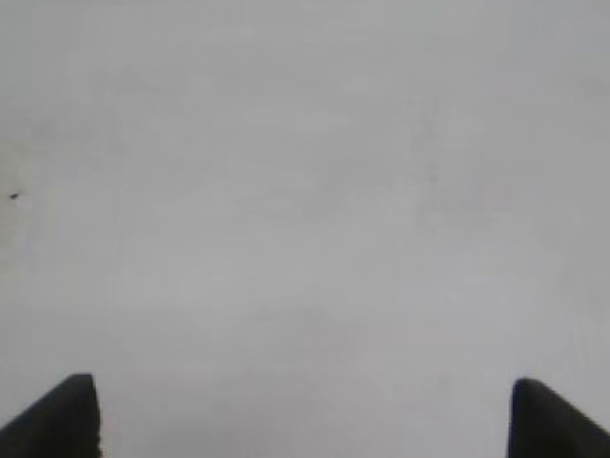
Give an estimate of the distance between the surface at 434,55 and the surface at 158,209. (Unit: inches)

9.7 in

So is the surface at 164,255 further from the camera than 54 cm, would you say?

no

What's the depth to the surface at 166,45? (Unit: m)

0.550 m

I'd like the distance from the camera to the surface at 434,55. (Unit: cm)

54.9 cm

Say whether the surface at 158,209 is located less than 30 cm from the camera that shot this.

no

